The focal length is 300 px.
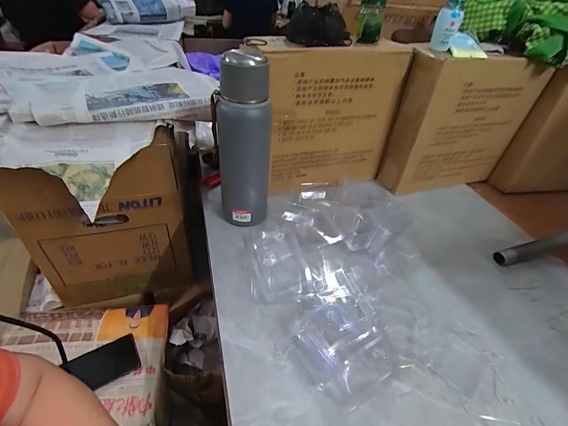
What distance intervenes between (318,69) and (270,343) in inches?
16.77

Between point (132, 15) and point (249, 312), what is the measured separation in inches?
54.21

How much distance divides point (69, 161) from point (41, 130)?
0.079 metres

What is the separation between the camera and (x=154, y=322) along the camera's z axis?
2.218 feet

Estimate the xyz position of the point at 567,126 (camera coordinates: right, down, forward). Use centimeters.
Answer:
(59.0, -18.0, 63.0)

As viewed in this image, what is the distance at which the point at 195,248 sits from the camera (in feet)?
2.440

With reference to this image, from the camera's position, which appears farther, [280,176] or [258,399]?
[280,176]

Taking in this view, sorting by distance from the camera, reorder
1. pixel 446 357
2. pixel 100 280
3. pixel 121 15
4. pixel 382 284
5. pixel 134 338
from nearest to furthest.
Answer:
1. pixel 446 357
2. pixel 382 284
3. pixel 134 338
4. pixel 100 280
5. pixel 121 15

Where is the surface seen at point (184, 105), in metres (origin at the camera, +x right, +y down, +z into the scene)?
(-0.175, -0.188, 0.529)

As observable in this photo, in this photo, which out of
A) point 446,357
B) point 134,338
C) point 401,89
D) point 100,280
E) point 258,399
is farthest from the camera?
point 100,280

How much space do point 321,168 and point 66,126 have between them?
450mm

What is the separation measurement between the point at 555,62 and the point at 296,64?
1.543 ft

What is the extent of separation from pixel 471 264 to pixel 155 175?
61.0 cm

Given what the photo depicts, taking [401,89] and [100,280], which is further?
[100,280]

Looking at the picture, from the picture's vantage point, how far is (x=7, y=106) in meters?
0.482

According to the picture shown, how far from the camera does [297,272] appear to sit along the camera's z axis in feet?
1.526

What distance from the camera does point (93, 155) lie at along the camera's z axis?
1.509 ft

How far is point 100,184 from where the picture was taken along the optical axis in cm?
44.0

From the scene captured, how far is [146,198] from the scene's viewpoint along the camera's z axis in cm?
63.1

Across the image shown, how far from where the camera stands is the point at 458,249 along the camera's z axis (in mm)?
543

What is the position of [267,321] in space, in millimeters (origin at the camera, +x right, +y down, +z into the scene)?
(-22, 147, 409)

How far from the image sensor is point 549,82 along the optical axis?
593 millimetres

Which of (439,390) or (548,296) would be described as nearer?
(439,390)
